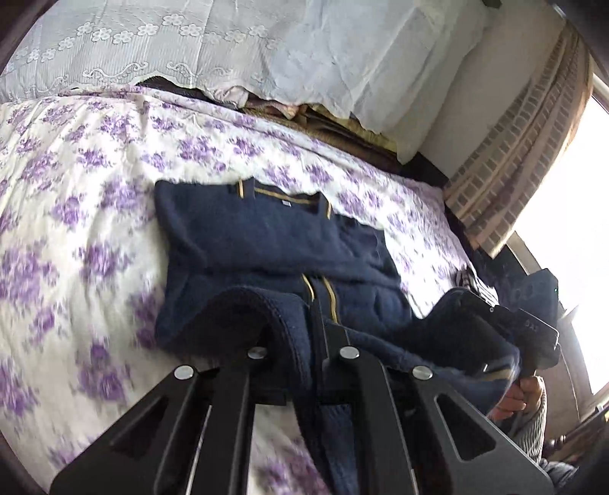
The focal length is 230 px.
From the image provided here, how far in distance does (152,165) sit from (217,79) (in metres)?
0.351

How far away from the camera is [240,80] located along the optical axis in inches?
18.31

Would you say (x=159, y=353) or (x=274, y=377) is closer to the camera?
(x=274, y=377)

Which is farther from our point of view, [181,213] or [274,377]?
[181,213]

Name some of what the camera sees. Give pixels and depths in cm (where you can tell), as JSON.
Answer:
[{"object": "small navy knit sweater", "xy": [267, 236], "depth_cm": 28.0}, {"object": "bright window", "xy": [571, 183]}, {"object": "curtain", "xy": [525, 152]}, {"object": "white lace cover", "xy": [228, 42]}, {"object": "floral bedspread", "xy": [76, 198]}]

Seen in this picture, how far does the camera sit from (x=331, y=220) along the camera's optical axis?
373mm

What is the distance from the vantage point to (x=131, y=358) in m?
0.126

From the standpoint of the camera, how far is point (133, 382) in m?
0.116

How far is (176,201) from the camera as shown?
0.796 feet

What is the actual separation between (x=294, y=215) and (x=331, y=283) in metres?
0.128

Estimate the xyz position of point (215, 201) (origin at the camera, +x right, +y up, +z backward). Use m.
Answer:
(-0.107, 0.060, -0.273)

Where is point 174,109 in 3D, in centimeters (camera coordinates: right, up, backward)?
(-25.0, 27.8, -34.9)

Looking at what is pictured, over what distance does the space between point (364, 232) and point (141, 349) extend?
1.200ft

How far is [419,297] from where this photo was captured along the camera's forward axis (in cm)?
37.2

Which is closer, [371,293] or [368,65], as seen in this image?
[371,293]

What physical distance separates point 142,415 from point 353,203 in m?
0.479

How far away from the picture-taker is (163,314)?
6.18 inches

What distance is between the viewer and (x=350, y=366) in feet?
0.230
